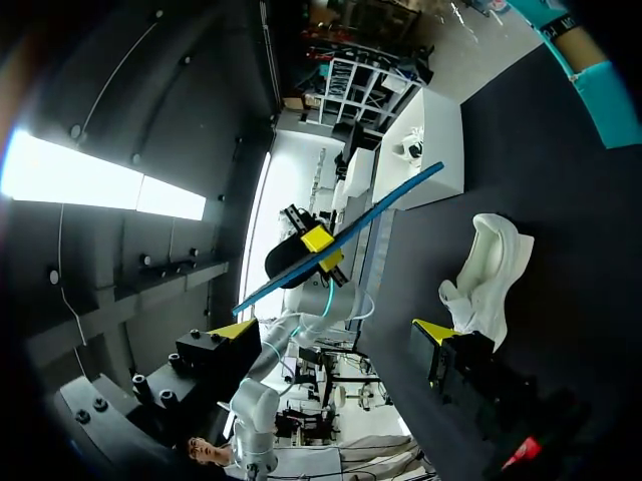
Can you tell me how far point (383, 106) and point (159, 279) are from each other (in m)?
5.015

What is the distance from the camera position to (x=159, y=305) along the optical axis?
250.6 centimetres

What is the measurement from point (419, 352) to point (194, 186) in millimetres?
4085

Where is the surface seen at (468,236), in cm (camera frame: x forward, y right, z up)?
(42.6, 31.3, 2.3)

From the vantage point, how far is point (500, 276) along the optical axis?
0.808 feet

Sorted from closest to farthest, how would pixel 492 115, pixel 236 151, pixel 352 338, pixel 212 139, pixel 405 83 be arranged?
pixel 492 115 → pixel 352 338 → pixel 405 83 → pixel 212 139 → pixel 236 151

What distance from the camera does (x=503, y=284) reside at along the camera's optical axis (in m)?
0.254

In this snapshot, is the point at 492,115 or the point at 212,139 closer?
the point at 492,115

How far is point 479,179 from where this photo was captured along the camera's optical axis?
0.400 meters

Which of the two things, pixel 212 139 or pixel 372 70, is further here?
pixel 212 139

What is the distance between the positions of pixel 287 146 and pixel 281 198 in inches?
51.40

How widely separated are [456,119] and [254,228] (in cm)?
476.2

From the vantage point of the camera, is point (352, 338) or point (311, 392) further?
point (311, 392)

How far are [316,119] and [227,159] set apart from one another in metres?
2.266

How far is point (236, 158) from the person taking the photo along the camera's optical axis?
435.6 centimetres

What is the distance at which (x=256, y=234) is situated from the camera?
4.670 m

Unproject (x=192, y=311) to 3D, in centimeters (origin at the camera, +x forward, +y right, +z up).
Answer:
(365.2, -313.7, -140.8)

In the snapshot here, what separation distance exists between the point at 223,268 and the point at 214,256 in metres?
0.429

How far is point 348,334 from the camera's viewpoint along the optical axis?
2.200m

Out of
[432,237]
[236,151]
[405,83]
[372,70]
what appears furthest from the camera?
[236,151]

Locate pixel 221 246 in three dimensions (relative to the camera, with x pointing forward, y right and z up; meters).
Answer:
(4.501, -2.742, 0.014)

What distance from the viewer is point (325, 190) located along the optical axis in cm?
401.3

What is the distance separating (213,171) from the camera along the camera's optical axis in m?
3.559
